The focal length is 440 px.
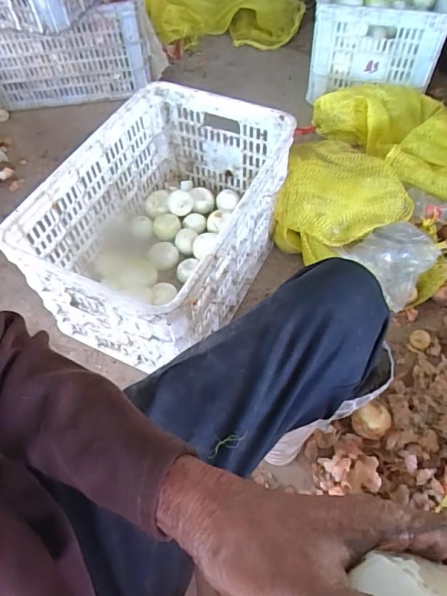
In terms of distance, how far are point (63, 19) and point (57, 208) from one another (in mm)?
581

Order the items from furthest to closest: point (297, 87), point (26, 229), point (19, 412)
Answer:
1. point (297, 87)
2. point (26, 229)
3. point (19, 412)

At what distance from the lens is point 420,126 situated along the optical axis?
1014mm

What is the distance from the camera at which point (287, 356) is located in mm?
367

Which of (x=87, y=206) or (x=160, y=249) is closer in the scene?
(x=87, y=206)

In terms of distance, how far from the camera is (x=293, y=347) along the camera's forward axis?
36.7cm

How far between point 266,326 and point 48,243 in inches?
24.32

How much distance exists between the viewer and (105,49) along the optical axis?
129.0cm

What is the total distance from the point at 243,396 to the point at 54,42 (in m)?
1.30

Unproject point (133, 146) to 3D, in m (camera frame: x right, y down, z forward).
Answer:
(-0.200, -0.336, 0.974)

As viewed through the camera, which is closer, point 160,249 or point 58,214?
point 58,214

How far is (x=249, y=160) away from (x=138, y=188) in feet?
0.91

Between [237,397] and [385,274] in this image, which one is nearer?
[237,397]

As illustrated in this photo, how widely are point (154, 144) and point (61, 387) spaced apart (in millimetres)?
891

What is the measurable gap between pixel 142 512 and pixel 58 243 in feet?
2.42

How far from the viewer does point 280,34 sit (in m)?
1.43

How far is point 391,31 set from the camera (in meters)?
1.06

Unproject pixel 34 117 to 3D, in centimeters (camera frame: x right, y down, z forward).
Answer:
(-59.5, -56.8, 138.3)

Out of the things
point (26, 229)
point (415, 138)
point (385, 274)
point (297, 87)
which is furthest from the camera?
point (297, 87)

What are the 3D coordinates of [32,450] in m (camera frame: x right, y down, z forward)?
(-0.119, 0.095, 0.272)

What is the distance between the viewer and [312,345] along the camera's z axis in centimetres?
36.3

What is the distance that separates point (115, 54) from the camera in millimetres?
1300

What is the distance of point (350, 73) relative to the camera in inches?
46.81
